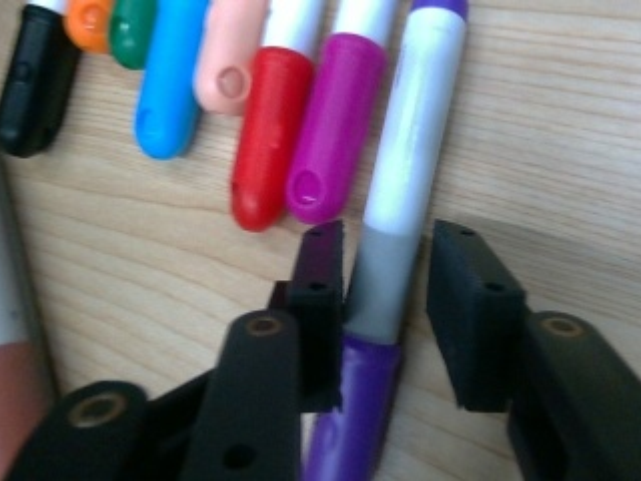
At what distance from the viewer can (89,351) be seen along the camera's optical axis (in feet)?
0.467

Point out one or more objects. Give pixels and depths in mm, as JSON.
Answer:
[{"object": "wooden table", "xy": [621, 129], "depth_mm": 100}, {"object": "purple marker", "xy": [401, 189], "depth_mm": 103}, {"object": "magenta marker", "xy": [331, 129], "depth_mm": 106}, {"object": "red marker", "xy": [271, 129], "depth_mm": 112}]

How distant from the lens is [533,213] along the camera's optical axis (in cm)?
10.4

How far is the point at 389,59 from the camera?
119 mm

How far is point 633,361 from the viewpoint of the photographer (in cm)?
9.5

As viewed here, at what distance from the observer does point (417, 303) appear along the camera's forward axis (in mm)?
111

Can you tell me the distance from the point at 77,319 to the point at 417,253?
11.1 centimetres

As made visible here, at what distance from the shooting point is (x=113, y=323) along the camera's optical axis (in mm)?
140

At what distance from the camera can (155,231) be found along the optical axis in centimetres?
13.8

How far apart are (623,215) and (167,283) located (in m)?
0.125

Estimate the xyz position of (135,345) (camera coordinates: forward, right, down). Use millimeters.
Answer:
(137, -57, 32)

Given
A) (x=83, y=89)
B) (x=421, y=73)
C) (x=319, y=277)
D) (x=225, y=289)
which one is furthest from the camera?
(x=83, y=89)

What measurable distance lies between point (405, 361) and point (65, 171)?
12.9 cm

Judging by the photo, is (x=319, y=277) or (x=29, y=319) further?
(x=29, y=319)

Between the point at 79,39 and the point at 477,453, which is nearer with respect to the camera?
the point at 477,453

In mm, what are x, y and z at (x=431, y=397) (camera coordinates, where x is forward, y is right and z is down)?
(108, 28, 39)

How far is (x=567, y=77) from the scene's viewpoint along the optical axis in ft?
0.343

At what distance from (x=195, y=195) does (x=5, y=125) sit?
66 millimetres
